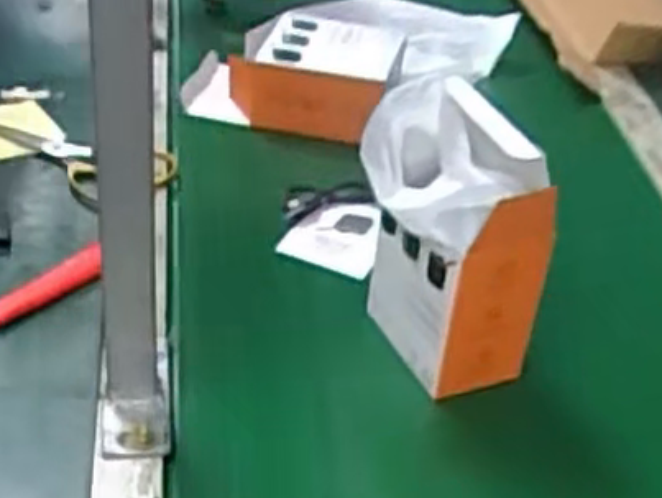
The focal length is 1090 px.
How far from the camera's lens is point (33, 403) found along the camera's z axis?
2.097 feet

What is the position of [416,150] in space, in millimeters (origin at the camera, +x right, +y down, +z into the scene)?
(53, -60, 700)

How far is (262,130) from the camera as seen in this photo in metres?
0.965

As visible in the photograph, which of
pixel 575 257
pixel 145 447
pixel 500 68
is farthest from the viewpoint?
pixel 500 68

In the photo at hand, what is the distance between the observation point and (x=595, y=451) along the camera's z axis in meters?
0.791

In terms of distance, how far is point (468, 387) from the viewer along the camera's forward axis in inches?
27.19

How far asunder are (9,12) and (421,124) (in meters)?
0.620

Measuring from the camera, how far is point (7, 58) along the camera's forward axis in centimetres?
116.8

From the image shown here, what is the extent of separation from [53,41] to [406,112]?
60.4cm

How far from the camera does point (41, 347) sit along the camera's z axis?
27.06 inches

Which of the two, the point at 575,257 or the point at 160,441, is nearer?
the point at 160,441

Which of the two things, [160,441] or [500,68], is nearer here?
[160,441]

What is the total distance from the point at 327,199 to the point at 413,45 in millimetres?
258

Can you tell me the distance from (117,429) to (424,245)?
8.29 inches

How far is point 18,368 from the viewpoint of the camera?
26.26 inches

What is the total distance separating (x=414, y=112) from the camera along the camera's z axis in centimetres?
68.1

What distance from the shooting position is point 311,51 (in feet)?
3.168

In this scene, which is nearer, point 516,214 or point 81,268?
point 516,214

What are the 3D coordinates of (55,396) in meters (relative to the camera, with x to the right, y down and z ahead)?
(-0.167, 0.089, 0.642)

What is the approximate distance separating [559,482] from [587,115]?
1.336 ft

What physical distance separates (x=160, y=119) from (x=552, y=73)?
38.2 centimetres

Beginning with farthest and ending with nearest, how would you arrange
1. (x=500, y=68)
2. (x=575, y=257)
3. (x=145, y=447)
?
(x=500, y=68) > (x=575, y=257) > (x=145, y=447)

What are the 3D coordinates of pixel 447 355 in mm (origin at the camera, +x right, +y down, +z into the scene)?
(72, 67, 678)
